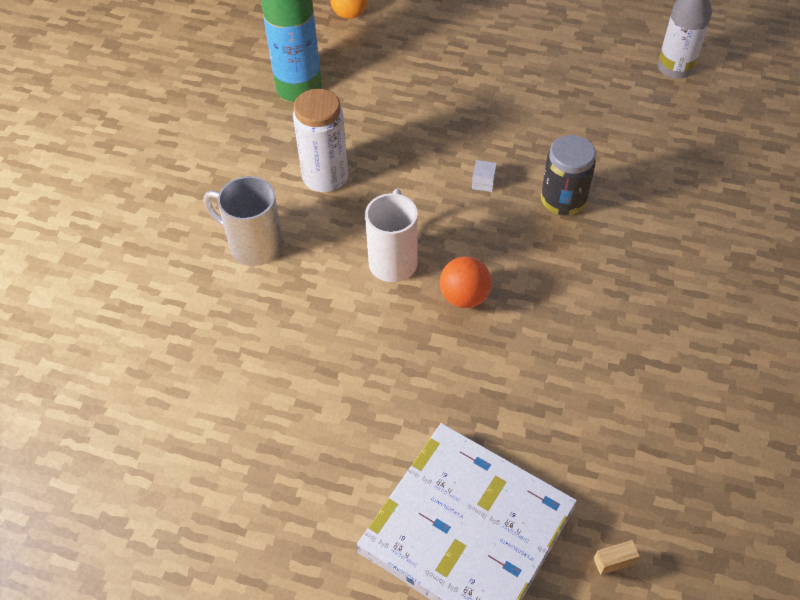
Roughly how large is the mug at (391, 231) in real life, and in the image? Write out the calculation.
True size ≈ 12.1 cm
Endpoints: (391, 194), (391, 281)
Size in pixels = 281 - 194 = 87 px
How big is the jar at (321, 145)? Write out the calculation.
True size ≈ 15.5 cm
Endpoints: (315, 89), (326, 191)
Size in pixels = √((326 - 315)² + (191 - 89)²) = 103 px
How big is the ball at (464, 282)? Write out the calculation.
True size ≈ 6.7 cm
Endpoints: (440, 282), (491, 282)
Size in pixels = 491 - 440 = 51 px
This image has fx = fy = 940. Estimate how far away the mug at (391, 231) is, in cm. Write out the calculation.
Distance = focal length × true size / size in pixels = 940 × 12.1 / 87 = 130.7 cm
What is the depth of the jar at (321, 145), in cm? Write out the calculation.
Distance = focal length × true size / size in pixels = 940 × 15.5 / 103 = 141.5 cm
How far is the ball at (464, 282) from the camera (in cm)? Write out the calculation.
Distance = focal length × true size / size in pixels = 940 × 6.7 / 51 = 123.5 cm
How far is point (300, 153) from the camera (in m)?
1.346
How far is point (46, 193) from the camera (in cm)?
140.4
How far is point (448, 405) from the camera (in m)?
1.191
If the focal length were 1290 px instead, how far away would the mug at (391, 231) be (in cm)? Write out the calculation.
Distance = focal length × true size / size in pixels = 1290 × 12.1 / 87 = 179.4 cm
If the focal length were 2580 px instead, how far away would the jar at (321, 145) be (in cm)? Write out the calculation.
Distance = focal length × true size / size in pixels = 2580 × 15.5 / 103 = 388.3 cm
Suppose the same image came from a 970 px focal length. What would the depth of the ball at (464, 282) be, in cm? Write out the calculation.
Distance = focal length × true size / size in pixels = 970 × 6.7 / 51 = 127.4 cm
